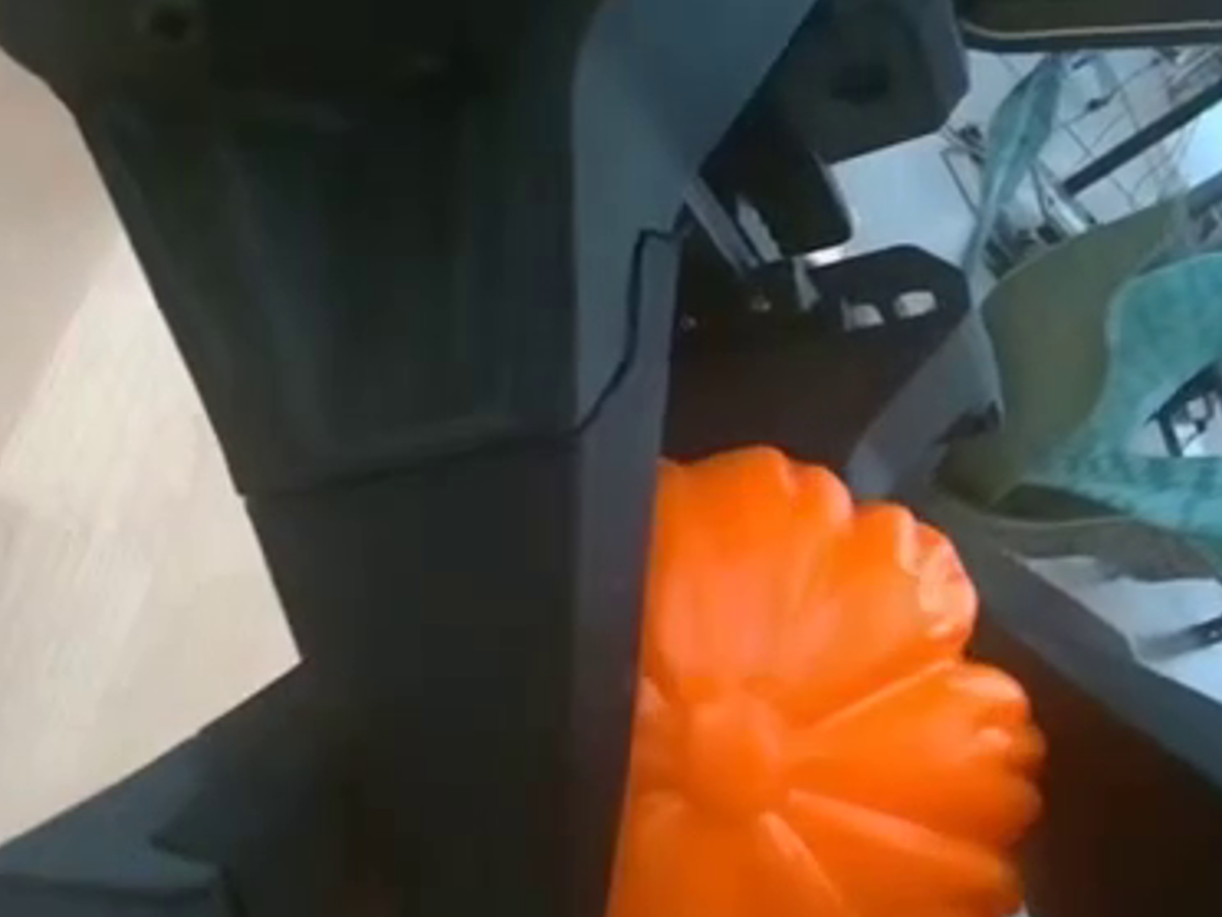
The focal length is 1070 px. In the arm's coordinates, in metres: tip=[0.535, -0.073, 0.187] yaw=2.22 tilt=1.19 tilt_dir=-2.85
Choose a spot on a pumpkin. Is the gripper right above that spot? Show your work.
Pumpkin: at (836, 747)
Going straight down, the gripper lands at: (676, 648)
Error right in the picture ≈ -0.005 m, ignoring height (the point only appears right of the landing spot because of the viewpoint)
Error up in the picture ≈ -0.019 m
Picture right, in the arm's axes = (cos(yaw), sin(yaw)) = (cos(2.22), sin(2.22)) = (-0.605, 0.797)
Picture up, in the arm's axes = (-sin(yaw), cos(yaw)) = (-0.797, -0.605)
Move = error right × picture right + error up × picture up = -0.005 × (-0.605, 0.797) + (-0.019) × (-0.797, -0.605) = (0.018, 0.008) m
New position = tip + move = (0.535, -0.073) + (0.018, 0.008) = (0.553, -0.065) m
Distance to move = √(0.018² + 0.008²) = 0.01970 m
Lined up (within 0.02 m)? 0.01970 < 0.02, so yes
